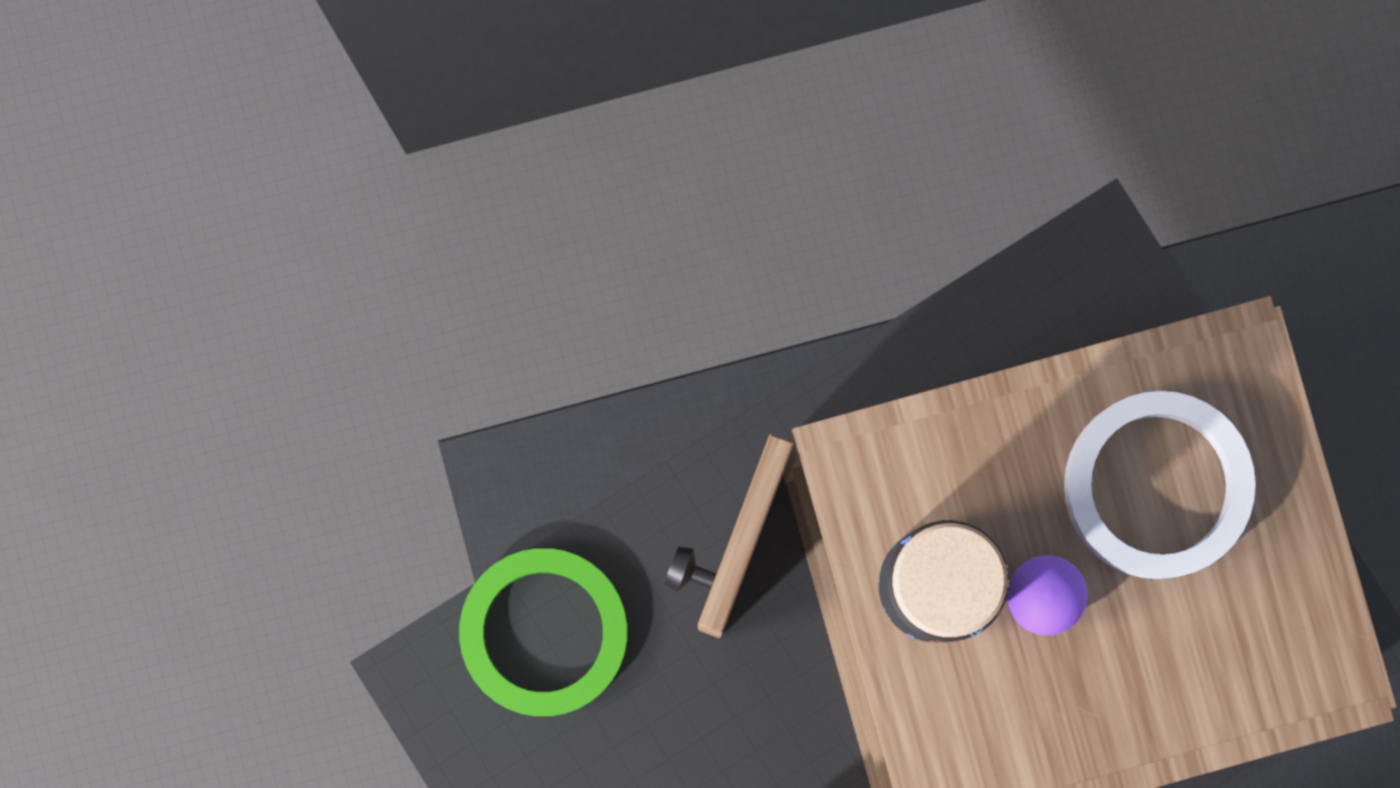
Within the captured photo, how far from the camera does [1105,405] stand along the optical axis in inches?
80.91

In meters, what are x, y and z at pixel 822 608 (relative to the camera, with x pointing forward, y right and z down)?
(2.386, 0.077, 0.136)

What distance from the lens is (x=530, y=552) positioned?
2.378m

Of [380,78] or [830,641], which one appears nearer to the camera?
[830,641]

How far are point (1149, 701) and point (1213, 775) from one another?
0.365 m

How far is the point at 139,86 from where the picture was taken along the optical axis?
332.7 centimetres

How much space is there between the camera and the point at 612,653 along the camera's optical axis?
2373mm

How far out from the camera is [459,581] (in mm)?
3296

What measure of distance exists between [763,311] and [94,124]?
0.612m

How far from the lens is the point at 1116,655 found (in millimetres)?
2045

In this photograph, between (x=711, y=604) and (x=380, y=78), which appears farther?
(x=380, y=78)

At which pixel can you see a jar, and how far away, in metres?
(944, 582), 1.919 metres

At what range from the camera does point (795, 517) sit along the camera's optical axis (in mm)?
2402

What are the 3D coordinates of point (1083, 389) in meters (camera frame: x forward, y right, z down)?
(2.056, 0.209, -0.002)

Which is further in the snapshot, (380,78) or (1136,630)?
(380,78)

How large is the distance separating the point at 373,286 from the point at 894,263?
45.8 cm

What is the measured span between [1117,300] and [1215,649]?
418 millimetres

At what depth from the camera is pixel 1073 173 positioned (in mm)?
3321
